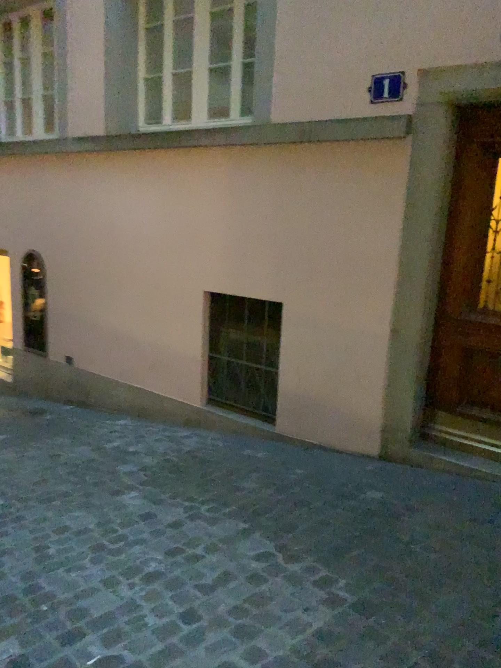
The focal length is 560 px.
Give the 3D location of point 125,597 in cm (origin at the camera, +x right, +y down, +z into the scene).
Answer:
(-50, 108, 222)

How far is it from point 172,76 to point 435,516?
3.84 meters

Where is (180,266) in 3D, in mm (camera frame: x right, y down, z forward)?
(-549, -478, 4395)

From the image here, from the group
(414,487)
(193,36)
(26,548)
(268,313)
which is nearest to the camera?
(26,548)

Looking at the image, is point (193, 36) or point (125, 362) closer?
point (193, 36)

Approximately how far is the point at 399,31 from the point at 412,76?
271 mm

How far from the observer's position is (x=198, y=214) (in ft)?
13.9

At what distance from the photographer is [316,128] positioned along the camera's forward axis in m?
3.51

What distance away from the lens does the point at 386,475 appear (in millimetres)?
3262

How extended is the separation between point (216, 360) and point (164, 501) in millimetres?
1551

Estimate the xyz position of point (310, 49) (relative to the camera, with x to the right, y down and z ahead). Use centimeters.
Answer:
(38, -173, 348)

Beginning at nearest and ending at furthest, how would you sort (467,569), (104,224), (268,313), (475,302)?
1. (467,569)
2. (475,302)
3. (268,313)
4. (104,224)

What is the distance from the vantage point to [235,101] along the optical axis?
4.13 metres

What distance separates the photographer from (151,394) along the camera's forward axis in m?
4.78

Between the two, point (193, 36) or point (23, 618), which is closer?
point (23, 618)

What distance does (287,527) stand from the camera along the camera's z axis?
2717 mm

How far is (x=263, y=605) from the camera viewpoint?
2123 mm

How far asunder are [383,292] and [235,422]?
1.63 meters

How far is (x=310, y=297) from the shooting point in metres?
3.70

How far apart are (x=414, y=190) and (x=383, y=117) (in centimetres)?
47

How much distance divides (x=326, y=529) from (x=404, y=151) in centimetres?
211

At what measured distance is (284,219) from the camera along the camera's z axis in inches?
148

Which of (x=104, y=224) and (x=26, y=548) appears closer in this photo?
(x=26, y=548)
